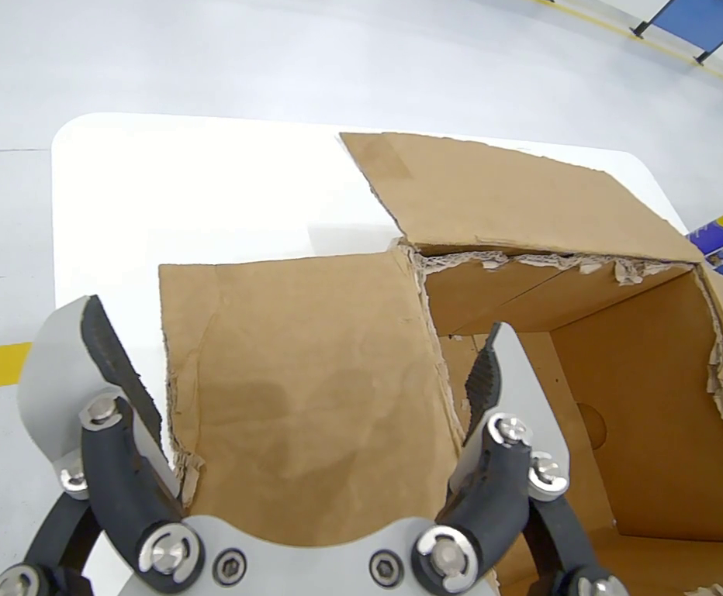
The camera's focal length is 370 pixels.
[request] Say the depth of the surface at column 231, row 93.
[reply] 133.0 cm
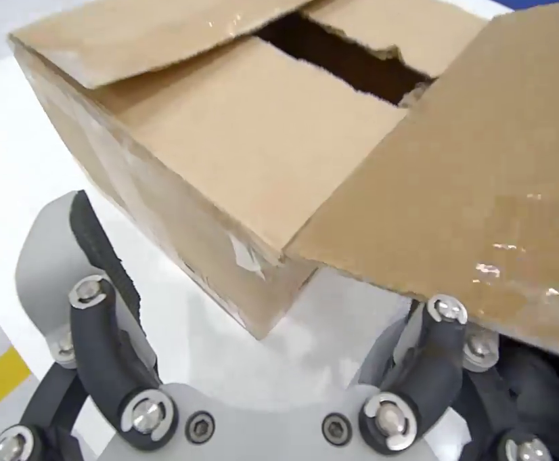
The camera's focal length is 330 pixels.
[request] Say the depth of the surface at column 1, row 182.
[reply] 31.3 cm
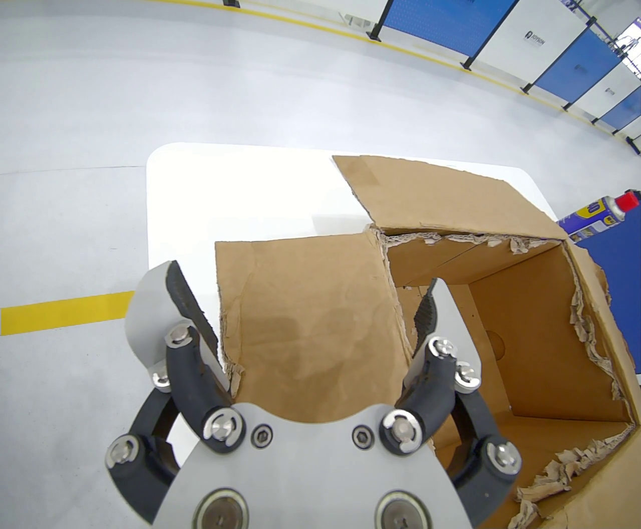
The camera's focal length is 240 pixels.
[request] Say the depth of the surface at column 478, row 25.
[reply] 235.0 cm
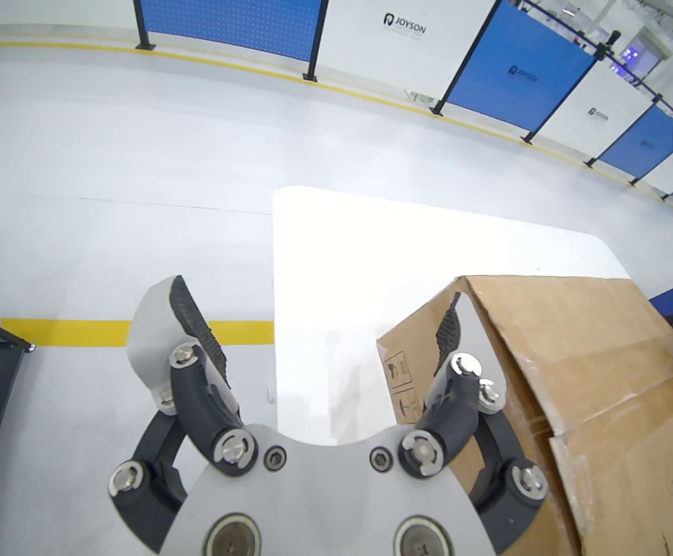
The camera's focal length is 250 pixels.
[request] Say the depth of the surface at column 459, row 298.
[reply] 12.1 cm
